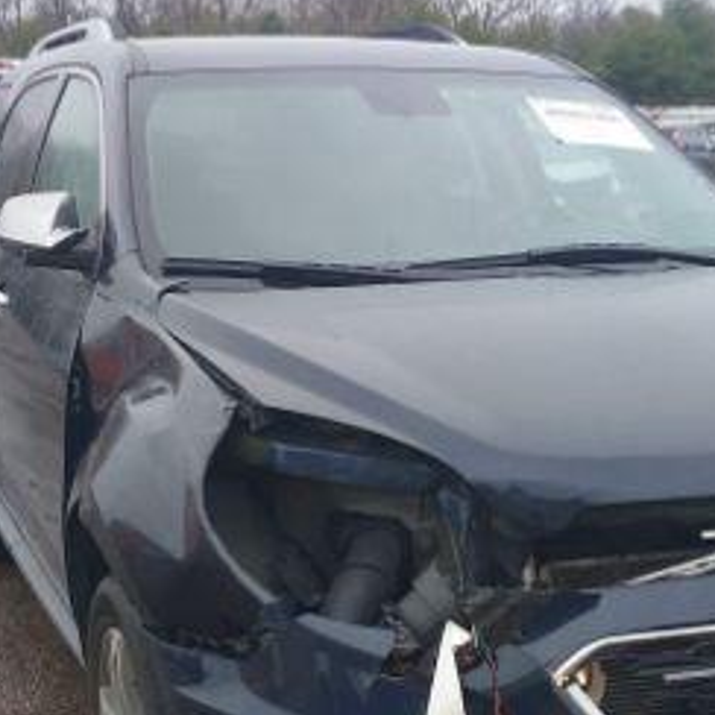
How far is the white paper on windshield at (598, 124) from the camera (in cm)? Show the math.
Opposite edges: (527, 99), (653, 148)
Actual size ≈ 38.5 cm
Size in pixels = √((653 − 527)² + (148 − 99)²) = 135 px
Focal length ≈ 1520 px
Depth = focal length × actual size ÷ size in pixels = 1520 × 38.5 ÷ 135 = 433.5 cm
